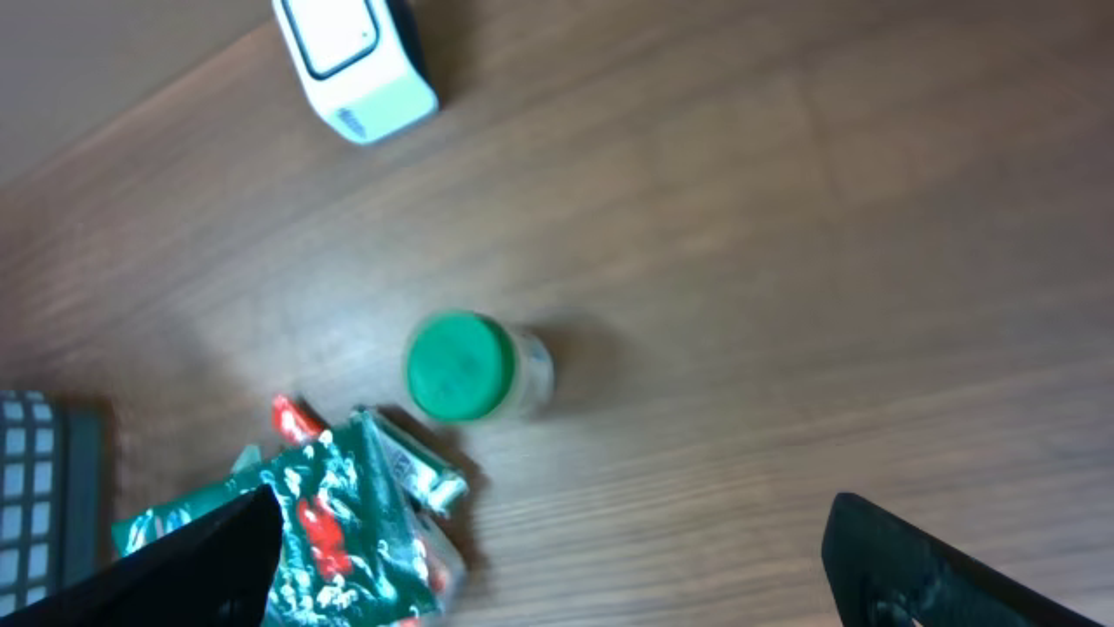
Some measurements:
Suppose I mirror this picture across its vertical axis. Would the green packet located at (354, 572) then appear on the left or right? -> right
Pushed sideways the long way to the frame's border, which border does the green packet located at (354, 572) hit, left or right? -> right
